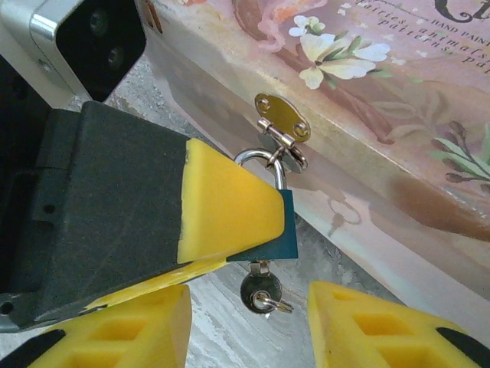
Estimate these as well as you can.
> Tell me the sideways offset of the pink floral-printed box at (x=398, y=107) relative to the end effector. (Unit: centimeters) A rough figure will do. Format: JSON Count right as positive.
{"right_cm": 5}
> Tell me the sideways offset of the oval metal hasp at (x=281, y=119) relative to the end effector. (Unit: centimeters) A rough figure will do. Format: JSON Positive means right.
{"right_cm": 1}
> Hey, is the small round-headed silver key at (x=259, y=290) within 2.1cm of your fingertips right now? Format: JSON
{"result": true}
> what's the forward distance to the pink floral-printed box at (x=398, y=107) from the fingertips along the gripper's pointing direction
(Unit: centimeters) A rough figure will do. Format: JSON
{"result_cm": 2}
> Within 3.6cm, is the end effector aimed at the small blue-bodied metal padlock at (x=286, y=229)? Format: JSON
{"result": true}
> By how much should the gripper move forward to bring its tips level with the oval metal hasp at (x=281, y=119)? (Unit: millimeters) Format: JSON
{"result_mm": 36}
